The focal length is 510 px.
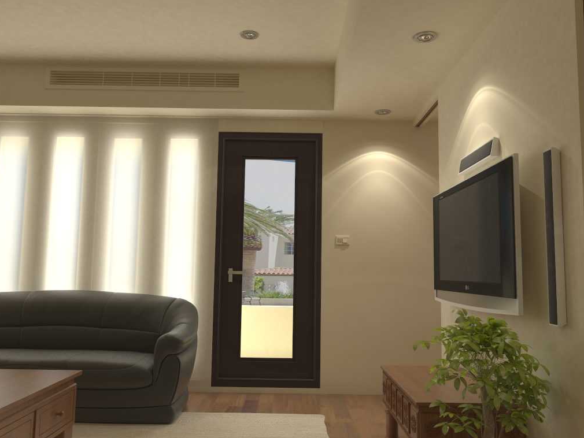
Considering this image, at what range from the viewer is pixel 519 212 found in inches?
94.5

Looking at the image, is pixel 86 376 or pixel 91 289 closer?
pixel 86 376

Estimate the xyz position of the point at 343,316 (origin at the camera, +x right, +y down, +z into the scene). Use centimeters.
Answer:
(49, 91, 481)

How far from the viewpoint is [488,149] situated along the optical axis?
9.56ft

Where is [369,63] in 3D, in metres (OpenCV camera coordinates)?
(0.55, -1.11, 3.65)

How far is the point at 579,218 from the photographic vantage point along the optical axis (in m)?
2.05

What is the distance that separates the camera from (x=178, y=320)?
14.3 feet

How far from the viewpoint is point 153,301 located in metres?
4.49

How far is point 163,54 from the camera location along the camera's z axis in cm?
449

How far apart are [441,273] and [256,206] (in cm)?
205

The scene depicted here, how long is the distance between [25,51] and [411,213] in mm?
3774

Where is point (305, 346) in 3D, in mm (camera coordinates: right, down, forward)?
(122, 1196, 4805)

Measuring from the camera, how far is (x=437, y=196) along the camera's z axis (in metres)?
3.66

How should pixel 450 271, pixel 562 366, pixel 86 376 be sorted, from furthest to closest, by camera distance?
1. pixel 86 376
2. pixel 450 271
3. pixel 562 366

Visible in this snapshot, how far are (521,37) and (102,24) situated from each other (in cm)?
302

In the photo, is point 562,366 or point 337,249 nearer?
point 562,366

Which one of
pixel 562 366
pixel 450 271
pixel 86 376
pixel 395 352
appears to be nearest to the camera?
pixel 562 366

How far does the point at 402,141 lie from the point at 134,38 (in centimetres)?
259

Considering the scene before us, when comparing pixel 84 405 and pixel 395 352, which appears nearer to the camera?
pixel 84 405

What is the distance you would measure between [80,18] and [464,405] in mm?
3697

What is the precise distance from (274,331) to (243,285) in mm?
528

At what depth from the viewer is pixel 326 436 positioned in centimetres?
349

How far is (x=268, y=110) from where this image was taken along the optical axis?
4745 millimetres
